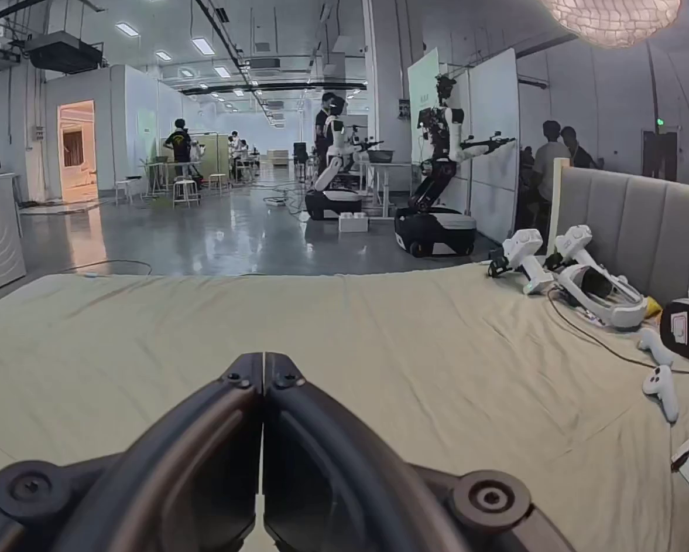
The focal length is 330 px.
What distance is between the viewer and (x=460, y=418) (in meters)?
0.493

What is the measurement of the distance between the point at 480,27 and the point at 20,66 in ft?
32.972

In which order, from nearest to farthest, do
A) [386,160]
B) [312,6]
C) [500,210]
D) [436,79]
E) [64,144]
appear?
[436,79]
[500,210]
[386,160]
[64,144]
[312,6]

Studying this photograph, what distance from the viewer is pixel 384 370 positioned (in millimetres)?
610

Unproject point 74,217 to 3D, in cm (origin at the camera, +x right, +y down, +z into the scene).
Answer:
(-417.4, -76.9, 392.9)

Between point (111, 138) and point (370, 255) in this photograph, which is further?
point (111, 138)

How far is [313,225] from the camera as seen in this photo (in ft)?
12.796

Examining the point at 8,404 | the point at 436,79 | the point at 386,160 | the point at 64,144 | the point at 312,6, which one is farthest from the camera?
the point at 312,6

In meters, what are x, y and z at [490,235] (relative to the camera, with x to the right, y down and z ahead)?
(1.462, -0.348, 3.141)

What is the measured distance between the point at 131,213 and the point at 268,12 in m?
5.451

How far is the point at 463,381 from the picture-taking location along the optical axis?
58.1 cm

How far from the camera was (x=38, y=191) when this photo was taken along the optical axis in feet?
15.324

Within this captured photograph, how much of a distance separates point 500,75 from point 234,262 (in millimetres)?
2893

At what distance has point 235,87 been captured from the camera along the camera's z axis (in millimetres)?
5900

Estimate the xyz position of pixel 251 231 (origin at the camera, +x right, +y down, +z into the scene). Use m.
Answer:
(-1.037, -0.494, 3.587)

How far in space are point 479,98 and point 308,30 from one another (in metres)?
5.652

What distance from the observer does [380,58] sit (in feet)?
16.710

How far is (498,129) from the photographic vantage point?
2.731 m

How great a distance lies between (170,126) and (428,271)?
7.097 metres

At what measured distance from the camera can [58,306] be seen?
0.676m

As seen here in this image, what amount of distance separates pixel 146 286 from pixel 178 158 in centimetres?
570.9

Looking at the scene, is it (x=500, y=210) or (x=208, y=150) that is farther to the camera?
(x=208, y=150)

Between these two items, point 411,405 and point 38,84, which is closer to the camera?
point 411,405
